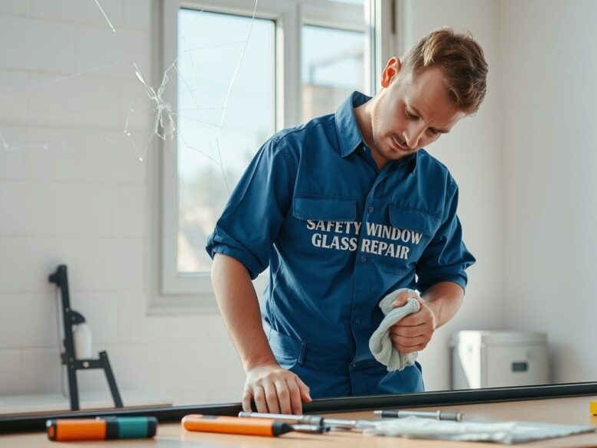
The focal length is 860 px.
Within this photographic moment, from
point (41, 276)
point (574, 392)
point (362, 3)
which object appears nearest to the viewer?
point (574, 392)

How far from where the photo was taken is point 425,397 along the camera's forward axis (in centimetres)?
121

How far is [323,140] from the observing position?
1566mm

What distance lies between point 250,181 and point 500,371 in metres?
1.94

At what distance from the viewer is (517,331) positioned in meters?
3.40

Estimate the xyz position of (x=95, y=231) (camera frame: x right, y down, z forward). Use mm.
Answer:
(-655, 25, 2795)

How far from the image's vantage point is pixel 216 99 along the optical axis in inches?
118

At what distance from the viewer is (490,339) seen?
3.13 meters

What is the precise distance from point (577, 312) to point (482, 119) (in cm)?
89

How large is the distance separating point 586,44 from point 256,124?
4.13 feet

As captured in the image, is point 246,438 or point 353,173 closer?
point 246,438

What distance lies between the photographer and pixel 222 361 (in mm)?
2956

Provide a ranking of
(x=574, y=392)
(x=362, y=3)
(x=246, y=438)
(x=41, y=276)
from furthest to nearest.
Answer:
(x=362, y=3) > (x=41, y=276) > (x=574, y=392) > (x=246, y=438)

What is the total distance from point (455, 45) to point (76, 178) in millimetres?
1670

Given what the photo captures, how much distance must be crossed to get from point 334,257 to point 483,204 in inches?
83.7

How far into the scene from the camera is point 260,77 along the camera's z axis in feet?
10.3

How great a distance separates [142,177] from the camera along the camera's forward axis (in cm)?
287

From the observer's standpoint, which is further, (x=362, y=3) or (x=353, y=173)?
(x=362, y=3)

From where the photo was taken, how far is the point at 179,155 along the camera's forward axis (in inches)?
116

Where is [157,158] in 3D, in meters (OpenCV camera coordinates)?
(-0.48, -0.22, 2.92)

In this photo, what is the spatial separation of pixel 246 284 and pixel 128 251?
1.54 metres

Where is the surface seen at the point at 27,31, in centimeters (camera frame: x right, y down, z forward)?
(-85, -61, 273)
